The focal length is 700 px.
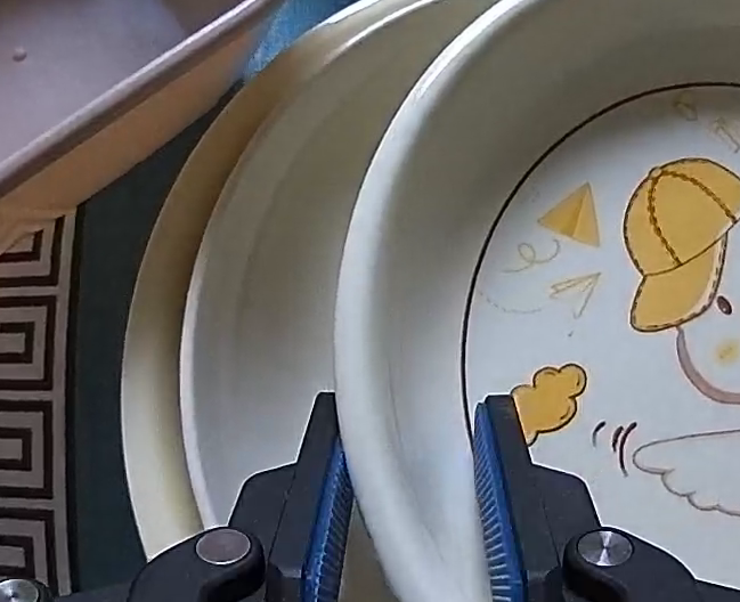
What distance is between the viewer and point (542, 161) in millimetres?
135

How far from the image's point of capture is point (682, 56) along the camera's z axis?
13.3 cm

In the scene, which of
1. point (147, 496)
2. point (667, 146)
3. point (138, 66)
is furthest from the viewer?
point (138, 66)

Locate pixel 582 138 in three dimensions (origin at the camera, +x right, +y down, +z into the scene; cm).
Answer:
(4.3, -3.3, 13.6)

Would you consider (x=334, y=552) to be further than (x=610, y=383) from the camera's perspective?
No

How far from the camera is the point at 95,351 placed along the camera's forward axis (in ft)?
0.473

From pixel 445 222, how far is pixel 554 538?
0.062m

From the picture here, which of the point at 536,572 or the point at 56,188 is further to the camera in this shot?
the point at 56,188

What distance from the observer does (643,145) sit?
0.135m

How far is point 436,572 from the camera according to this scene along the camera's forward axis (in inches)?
3.59

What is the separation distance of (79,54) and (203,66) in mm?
77

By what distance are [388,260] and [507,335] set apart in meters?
0.030

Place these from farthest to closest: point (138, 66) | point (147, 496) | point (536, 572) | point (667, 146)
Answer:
point (138, 66)
point (667, 146)
point (147, 496)
point (536, 572)

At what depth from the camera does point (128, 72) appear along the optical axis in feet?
0.523

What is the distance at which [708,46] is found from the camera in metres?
0.132

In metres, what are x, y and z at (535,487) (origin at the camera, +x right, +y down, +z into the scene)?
(0.022, 0.026, 0.092)

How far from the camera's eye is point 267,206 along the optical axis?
0.398ft

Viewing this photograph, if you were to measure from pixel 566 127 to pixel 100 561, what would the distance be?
132mm

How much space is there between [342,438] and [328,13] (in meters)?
0.120

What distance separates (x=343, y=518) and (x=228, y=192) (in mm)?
58

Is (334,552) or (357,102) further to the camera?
(357,102)

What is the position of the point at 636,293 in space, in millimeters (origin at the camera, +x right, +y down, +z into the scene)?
(51, -1, 128)

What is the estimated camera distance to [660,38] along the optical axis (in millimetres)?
131
